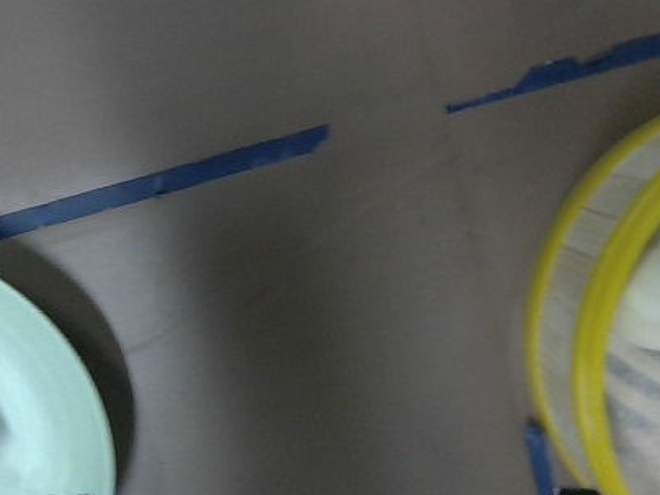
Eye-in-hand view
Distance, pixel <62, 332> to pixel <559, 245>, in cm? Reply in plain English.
I'd say 22.4 cm.
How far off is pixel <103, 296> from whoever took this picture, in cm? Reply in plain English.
Pixel <103, 296> sits about 33.7 cm away.
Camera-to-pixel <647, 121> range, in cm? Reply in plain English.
It's about 34.6 cm away.
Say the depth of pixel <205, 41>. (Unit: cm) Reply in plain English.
32.2 cm or so.
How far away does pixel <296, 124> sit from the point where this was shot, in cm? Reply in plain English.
About 33.2 cm from the camera.
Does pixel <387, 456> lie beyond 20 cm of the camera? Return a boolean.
true
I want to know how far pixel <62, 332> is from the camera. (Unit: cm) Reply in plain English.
Estimated at 33.8 cm.
